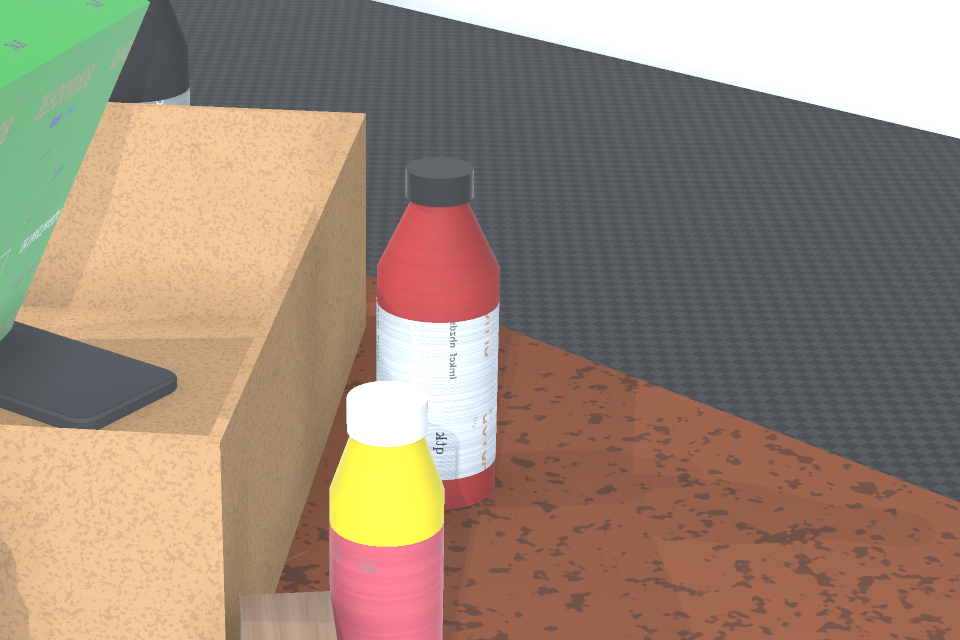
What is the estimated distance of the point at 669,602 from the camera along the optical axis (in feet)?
3.059

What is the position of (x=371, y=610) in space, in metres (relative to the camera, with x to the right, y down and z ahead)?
(-0.041, 0.108, 0.828)

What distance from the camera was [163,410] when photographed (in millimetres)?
1092

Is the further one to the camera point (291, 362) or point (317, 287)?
point (317, 287)

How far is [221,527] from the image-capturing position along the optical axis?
0.804m

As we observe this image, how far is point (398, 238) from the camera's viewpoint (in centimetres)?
97.6

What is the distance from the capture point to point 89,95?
3.462 ft

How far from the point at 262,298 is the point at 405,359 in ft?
0.773

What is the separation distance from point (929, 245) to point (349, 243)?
2.747 meters

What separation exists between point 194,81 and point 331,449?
11.707 ft

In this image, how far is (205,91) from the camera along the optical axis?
448.6 cm

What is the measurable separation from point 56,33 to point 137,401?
0.213 m

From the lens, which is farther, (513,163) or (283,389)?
(513,163)

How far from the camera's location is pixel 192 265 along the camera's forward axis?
1.196m

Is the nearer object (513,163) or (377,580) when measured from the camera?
(377,580)

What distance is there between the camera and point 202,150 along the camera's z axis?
1.170 m

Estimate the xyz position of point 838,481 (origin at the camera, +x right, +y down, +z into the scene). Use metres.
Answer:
(0.168, 0.076, 1.041)
